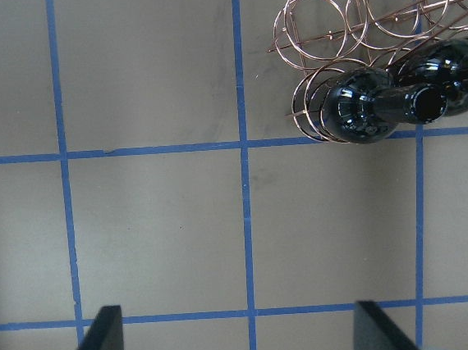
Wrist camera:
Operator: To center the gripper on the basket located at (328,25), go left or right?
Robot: Right.
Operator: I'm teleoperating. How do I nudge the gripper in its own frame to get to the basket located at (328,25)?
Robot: Right by 145 millimeters, up by 219 millimeters, forward by 355 millimeters.
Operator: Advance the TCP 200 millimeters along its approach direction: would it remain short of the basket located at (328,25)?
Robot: Yep
